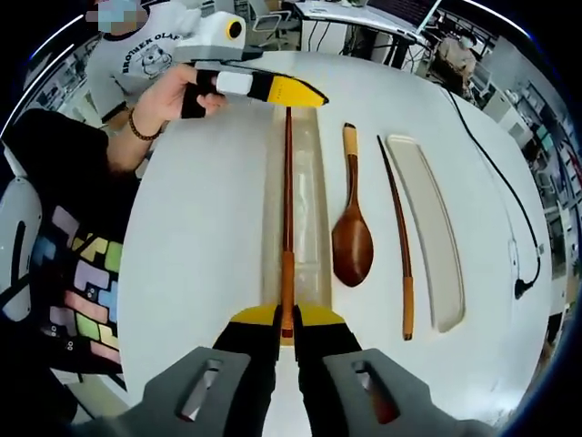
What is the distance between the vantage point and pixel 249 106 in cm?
22.6

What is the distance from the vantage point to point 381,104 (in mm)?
237

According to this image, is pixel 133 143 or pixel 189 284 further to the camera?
pixel 133 143

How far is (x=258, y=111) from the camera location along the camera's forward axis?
0.724 ft

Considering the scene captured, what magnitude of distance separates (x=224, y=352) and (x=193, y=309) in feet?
0.346

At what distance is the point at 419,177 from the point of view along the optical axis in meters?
0.187

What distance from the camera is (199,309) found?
0.137 metres

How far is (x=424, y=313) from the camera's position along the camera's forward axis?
0.134 metres

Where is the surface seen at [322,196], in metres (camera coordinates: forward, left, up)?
(0.175, -0.030, 0.020)

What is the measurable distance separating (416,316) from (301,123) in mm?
243

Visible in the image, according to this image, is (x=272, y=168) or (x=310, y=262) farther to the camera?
(x=272, y=168)

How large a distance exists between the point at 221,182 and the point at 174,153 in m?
0.090

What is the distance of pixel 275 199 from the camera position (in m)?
0.172

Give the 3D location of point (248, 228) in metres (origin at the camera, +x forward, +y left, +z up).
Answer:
(0.164, 0.036, -0.010)

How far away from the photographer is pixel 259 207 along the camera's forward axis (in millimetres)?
172

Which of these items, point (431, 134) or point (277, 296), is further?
point (431, 134)

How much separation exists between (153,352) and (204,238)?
135 millimetres
